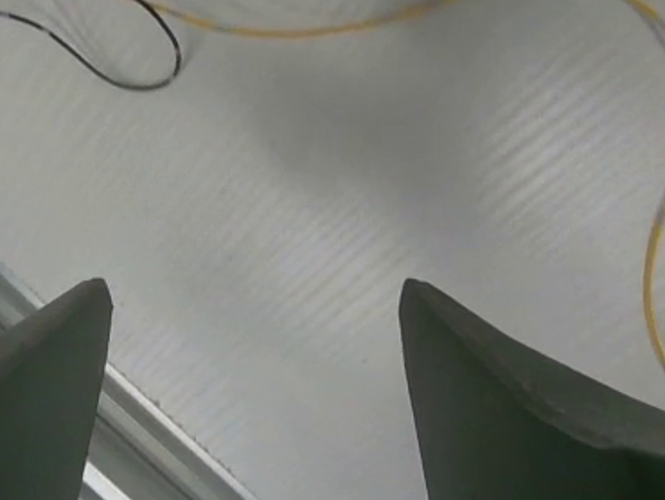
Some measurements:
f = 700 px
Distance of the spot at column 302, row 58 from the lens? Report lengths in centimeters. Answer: 21.7 centimeters
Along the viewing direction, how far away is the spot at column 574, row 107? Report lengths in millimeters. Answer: 215 millimeters
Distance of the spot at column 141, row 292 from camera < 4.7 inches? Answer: no
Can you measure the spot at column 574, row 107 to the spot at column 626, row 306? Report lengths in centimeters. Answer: 6.7 centimeters
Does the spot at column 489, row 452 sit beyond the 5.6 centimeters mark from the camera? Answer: yes
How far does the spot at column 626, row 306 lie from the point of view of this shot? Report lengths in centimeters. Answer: 23.4 centimeters
